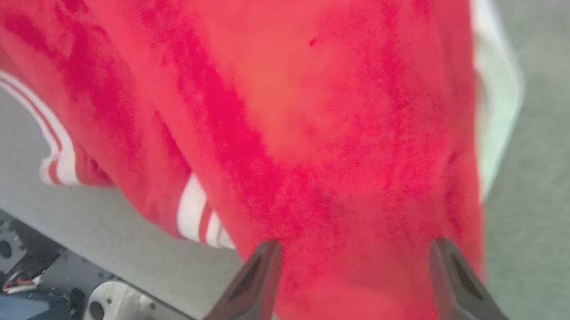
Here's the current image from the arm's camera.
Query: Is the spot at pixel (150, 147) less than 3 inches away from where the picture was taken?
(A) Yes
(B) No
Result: (B) No
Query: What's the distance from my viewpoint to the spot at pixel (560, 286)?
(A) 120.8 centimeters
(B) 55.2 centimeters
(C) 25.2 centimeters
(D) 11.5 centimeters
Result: (D) 11.5 centimeters
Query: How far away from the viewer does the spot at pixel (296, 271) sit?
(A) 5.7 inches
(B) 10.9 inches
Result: (A) 5.7 inches
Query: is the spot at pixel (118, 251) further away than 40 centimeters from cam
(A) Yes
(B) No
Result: (B) No
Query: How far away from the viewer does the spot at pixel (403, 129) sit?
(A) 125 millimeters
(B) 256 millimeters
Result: (A) 125 millimeters
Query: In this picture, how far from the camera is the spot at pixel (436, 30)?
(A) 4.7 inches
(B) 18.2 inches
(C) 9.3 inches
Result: (A) 4.7 inches
